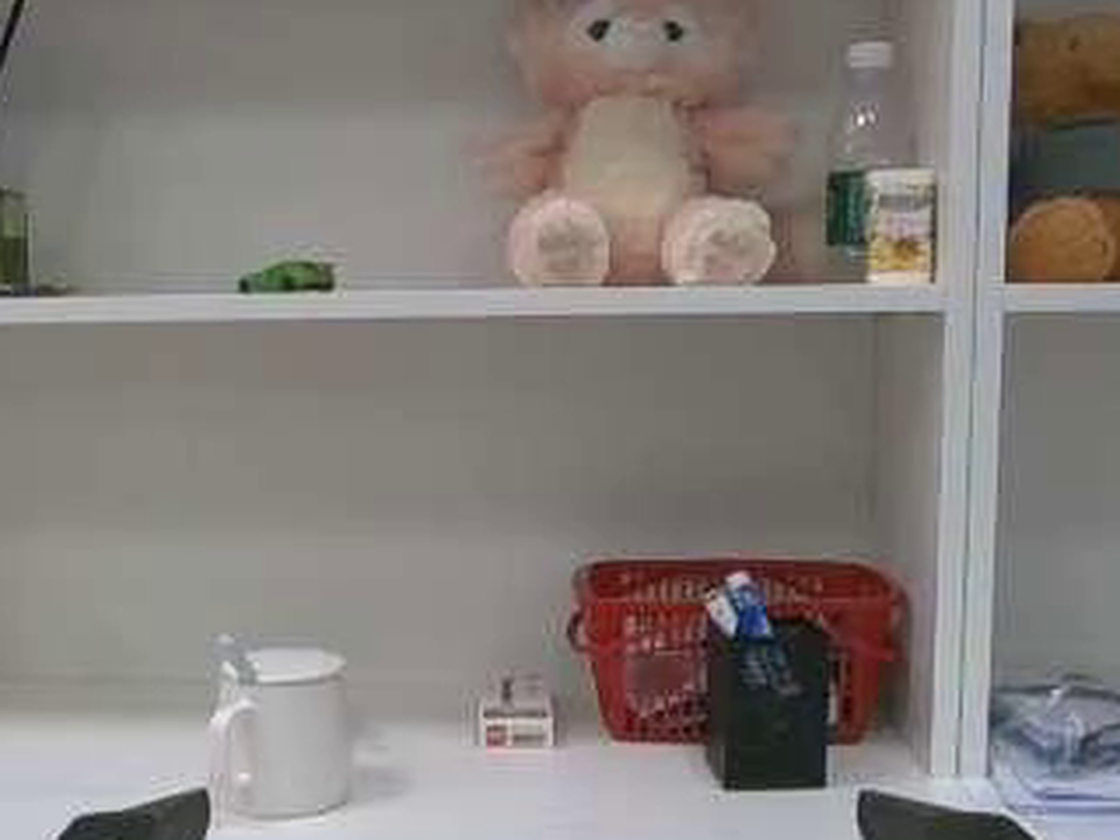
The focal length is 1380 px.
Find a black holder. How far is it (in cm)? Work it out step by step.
Pixel: (761, 684)
Endpoints: (770, 642), (770, 789)
Apparent size = 789 - 642 = 147 px
Actual size: about 10.4 cm
Distance from the camera = focal length * actual size / apparent size = 1380 * 10.4 / 147 = 97.6 cm
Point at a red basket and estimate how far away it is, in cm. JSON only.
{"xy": [638, 624], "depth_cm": 103.9}
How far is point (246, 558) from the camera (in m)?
1.244
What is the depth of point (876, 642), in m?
1.031
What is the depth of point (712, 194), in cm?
106.4
